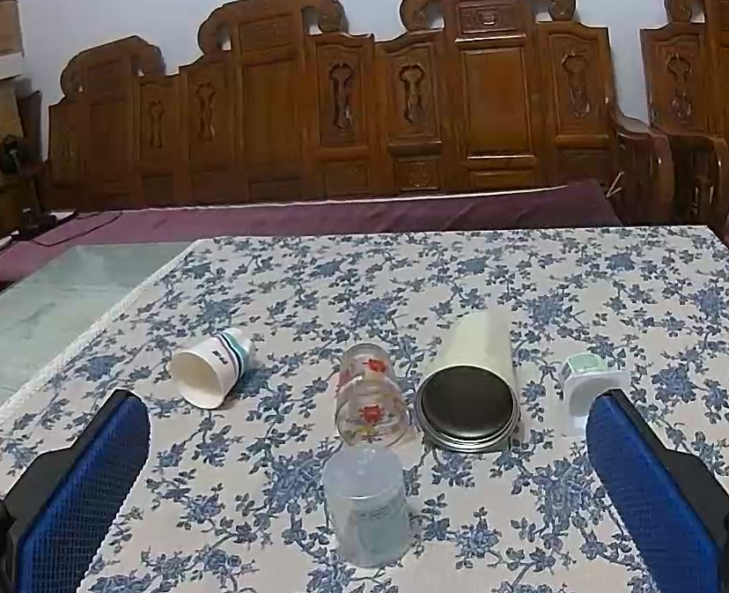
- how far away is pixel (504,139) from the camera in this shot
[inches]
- 58.5 inches
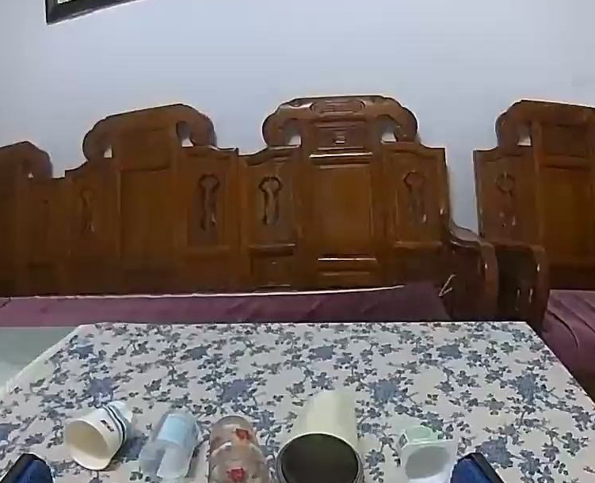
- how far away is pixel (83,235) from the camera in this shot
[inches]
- 69.2 inches
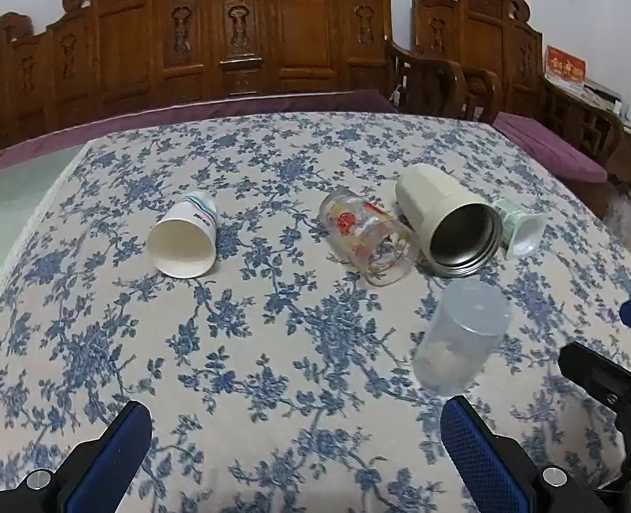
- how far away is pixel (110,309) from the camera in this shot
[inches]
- 12.5 inches
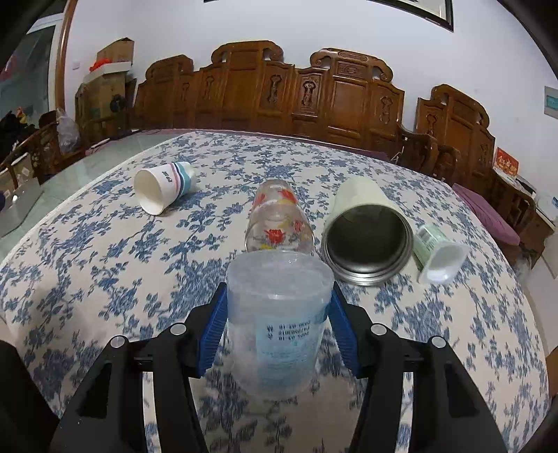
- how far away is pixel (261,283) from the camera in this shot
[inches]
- 3.8 inches
